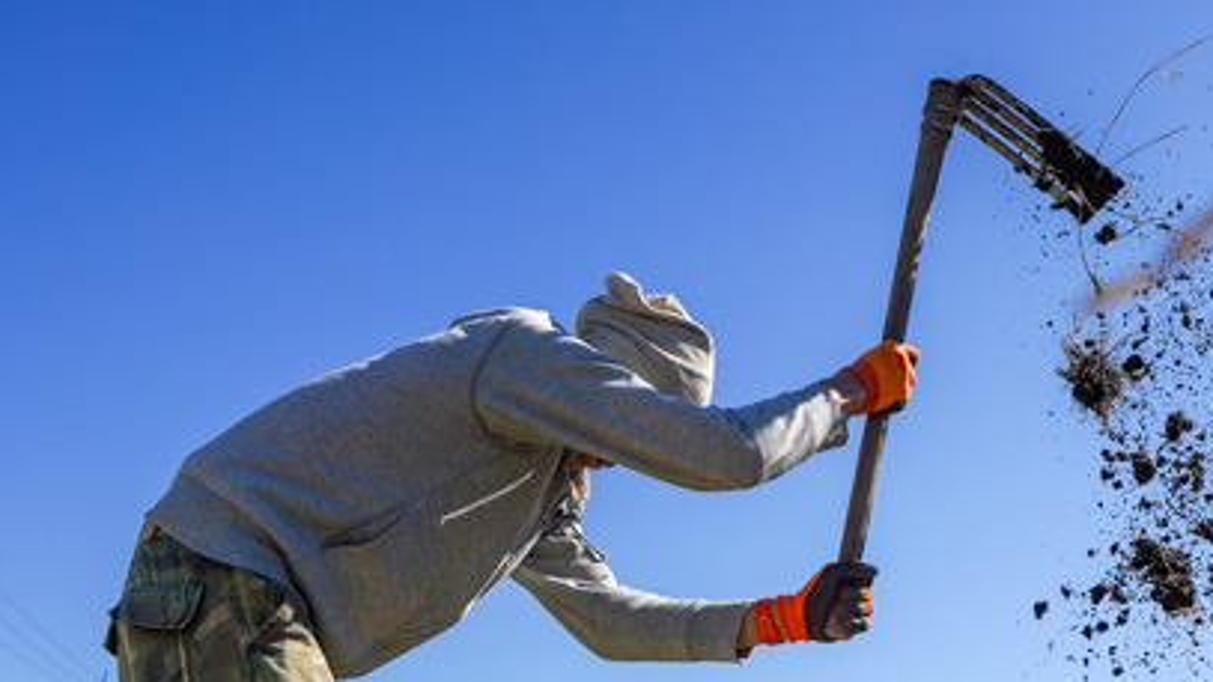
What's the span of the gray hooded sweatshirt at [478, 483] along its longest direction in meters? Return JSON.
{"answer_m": 0.9}

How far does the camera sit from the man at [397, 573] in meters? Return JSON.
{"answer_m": 2.2}

